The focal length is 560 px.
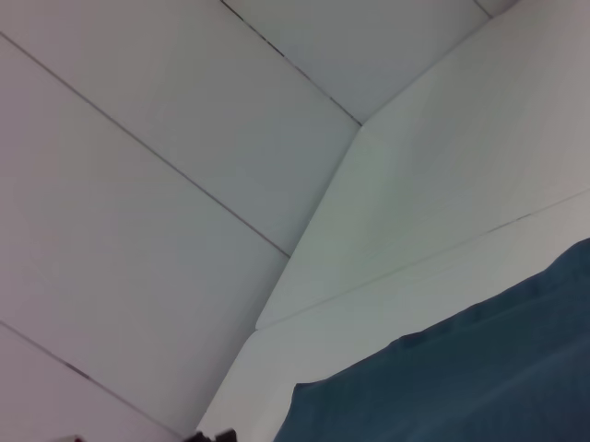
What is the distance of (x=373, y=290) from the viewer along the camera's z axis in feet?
2.294

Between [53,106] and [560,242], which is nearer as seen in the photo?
[560,242]

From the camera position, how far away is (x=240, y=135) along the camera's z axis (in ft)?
3.899

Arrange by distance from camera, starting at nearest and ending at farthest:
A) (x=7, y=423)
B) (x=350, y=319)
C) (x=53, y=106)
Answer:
(x=350, y=319) < (x=7, y=423) < (x=53, y=106)

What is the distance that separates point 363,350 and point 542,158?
0.275m

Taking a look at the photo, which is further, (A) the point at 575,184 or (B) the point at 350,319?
(B) the point at 350,319

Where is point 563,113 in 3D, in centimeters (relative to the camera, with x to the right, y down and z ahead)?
(27.8, -11.6, 59.6)

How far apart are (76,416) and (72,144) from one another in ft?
1.552

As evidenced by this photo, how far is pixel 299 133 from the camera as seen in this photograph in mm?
1261

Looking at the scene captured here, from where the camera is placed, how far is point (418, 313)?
1.882ft

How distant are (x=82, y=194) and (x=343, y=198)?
48.0 cm

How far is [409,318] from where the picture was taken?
0.582m

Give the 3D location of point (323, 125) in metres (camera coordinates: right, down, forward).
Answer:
(0.053, -0.228, 1.298)

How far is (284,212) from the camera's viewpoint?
1.189 metres

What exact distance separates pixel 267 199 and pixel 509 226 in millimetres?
697

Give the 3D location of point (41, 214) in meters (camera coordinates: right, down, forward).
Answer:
(-0.446, -0.016, 0.969)

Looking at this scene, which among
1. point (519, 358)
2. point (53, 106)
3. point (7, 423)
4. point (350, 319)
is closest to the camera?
point (519, 358)

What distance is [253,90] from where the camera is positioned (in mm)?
1233

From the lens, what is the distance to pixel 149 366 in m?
0.982

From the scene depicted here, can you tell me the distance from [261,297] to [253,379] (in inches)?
10.64

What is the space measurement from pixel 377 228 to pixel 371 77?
532 millimetres

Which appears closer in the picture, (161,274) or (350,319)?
(350,319)

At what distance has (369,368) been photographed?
0.577 meters
